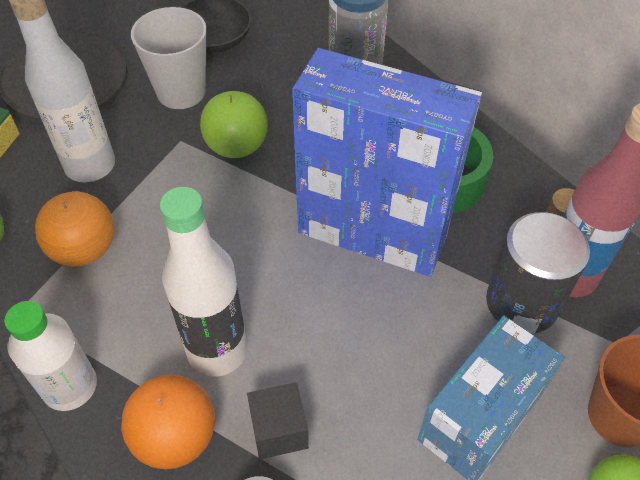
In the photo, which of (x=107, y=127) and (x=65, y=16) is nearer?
(x=107, y=127)

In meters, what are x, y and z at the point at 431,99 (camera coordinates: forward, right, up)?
(0.618, 0.094, 0.119)

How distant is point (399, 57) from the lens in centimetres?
96.6

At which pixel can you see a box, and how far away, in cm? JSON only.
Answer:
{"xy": [379, 157], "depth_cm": 65.1}

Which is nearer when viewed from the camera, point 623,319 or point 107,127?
point 623,319

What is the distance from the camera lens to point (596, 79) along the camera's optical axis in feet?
3.17

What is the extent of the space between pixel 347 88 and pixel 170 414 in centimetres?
31.2

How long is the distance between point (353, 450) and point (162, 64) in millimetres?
479

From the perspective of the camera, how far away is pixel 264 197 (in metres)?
0.83

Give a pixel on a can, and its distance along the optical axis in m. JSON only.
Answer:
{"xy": [537, 270], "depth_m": 0.642}

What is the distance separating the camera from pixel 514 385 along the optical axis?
0.61m

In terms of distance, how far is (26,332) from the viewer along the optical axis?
0.58 meters

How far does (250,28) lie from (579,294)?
0.56 metres

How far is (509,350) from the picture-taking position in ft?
2.07

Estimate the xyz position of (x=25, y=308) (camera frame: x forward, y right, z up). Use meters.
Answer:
(0.593, -0.239, -0.056)

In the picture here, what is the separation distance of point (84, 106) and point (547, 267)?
0.49 meters

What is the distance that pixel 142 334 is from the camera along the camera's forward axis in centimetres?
72.7

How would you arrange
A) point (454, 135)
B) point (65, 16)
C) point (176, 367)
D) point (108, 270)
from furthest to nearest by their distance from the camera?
1. point (65, 16)
2. point (108, 270)
3. point (176, 367)
4. point (454, 135)

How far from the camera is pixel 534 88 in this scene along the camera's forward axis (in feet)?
3.51
